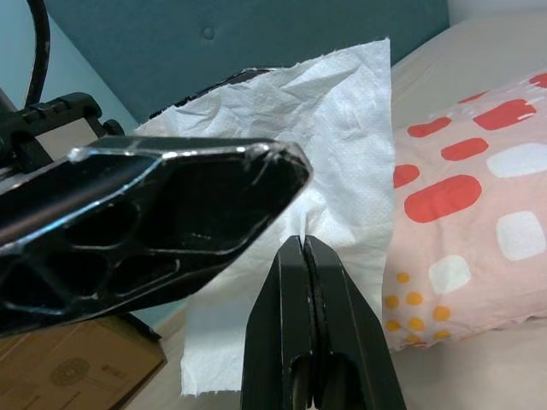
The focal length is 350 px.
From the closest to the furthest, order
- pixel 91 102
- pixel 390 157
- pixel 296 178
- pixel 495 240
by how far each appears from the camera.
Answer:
pixel 296 178
pixel 390 157
pixel 91 102
pixel 495 240

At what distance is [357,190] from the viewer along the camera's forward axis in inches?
4.29

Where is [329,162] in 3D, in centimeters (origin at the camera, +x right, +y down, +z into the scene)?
(1.8, -1.2, 11.1)

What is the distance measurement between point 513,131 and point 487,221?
12.7 cm

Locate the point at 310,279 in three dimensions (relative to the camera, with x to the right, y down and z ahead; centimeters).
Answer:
(0.9, 1.8, 8.0)

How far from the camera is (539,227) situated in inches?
12.01

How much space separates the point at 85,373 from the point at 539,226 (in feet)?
3.293

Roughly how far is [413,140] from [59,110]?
444 millimetres

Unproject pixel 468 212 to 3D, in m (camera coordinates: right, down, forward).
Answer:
(0.194, 0.012, 0.342)

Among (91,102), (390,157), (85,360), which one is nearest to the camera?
(390,157)

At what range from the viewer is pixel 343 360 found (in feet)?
0.206

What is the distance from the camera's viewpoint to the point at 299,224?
11.4 centimetres

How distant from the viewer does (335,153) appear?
0.110m

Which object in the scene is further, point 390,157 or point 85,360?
point 85,360

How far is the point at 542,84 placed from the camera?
42.3cm

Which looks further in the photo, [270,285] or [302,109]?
[302,109]

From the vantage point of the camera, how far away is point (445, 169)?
39.2 cm

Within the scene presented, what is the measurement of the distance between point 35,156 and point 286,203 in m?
0.093

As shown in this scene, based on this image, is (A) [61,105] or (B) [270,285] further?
(A) [61,105]

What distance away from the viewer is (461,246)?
1.088 ft

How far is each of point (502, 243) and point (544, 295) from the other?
0.052 metres

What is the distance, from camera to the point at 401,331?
1.126ft

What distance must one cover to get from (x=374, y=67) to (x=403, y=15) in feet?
3.138
